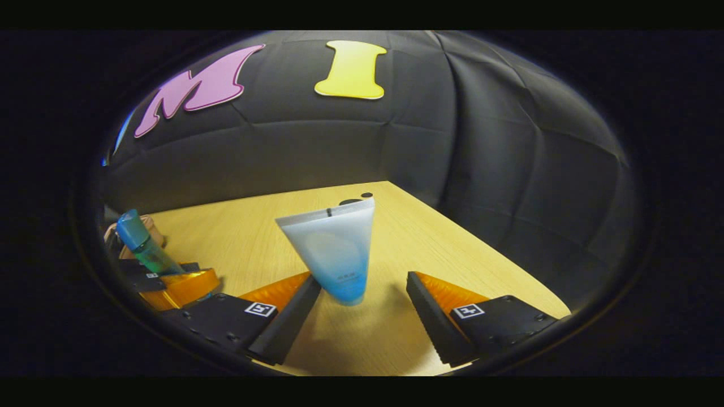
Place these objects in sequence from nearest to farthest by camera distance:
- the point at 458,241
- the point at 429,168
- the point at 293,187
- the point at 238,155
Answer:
the point at 458,241
the point at 238,155
the point at 293,187
the point at 429,168

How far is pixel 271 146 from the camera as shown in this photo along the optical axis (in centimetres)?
34.0

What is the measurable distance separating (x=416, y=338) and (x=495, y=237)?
558mm

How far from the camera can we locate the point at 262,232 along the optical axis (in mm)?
262

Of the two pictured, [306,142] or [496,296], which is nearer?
[496,296]

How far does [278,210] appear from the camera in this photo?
0.336 meters

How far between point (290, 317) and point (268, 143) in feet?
1.260

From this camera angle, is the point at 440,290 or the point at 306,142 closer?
the point at 440,290

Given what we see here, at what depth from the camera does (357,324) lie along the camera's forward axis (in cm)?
12.5

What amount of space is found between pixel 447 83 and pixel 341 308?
72.0cm

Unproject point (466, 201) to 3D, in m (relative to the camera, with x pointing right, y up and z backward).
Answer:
(0.360, 0.026, -0.550)

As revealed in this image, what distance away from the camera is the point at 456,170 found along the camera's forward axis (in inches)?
21.95

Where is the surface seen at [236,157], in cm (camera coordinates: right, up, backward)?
(-28.4, 12.8, -31.4)

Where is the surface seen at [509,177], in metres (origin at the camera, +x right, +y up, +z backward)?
(0.457, 0.108, -0.416)

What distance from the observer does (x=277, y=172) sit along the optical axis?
38.1 cm

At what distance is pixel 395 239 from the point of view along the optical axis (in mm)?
246

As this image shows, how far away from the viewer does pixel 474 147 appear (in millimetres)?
480

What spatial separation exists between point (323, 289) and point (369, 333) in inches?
2.72

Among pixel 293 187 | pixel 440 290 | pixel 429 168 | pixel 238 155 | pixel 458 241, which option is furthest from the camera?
pixel 429 168

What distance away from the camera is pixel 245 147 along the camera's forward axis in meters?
0.311

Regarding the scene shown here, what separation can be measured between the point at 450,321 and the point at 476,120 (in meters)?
0.637

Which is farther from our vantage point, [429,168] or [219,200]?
[429,168]

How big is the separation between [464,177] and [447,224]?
0.361 metres
